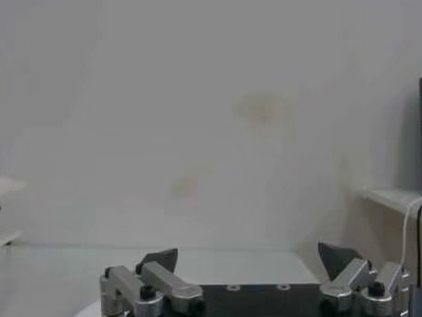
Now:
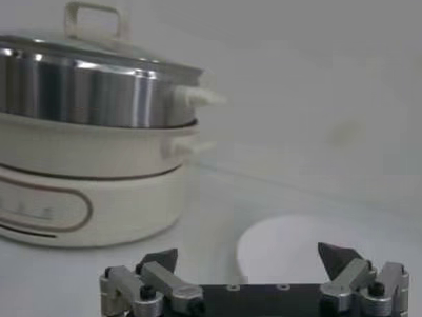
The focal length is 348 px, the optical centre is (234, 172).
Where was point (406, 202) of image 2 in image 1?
[252, 240]
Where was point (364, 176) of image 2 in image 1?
[210, 223]
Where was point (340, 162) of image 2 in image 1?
[186, 214]
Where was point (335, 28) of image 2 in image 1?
[157, 90]
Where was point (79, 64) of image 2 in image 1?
out of view
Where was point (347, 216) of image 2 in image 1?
[196, 268]
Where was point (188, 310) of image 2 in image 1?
on the gripper
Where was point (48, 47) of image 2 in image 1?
out of view
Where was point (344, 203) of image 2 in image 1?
[196, 253]
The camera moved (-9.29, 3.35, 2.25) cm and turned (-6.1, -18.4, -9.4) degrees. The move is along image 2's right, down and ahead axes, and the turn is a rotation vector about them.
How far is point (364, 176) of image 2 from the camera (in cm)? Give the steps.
In image 1: (210, 223)
Lens distortion: small
With the camera's turn undone = (210, 223) rotated by (6.1, 18.4, 9.4) degrees = (318, 191)
Parallax in x = 318 - 364 = -46 px
Pixels from centre = 318 - 234 = 84 px
Depth = (focal length × move right - pixels from centre × move ahead) / parallax = (348 × (-9.29) - 84 × 2.25) / (-46) = (-3232.92 - 189) / (-46) = -3421.92 / (-46) = 74.4 cm
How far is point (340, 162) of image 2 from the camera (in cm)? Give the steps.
In image 1: (186, 214)
Lens distortion: small
With the camera's turn undone = (186, 214) rotated by (6.1, 18.4, 9.4) degrees = (295, 178)
Parallax in x = 295 - 340 = -45 px
Pixels from centre = 295 - 234 = 61 px
Depth = (focal length × move right - pixels from centre × move ahead) / parallax = (348 × (-9.29) - 61 × 2.25) / (-45) = (-3232.92 - 137.25) / (-45) = -3370.17 / (-45) = 74.9 cm
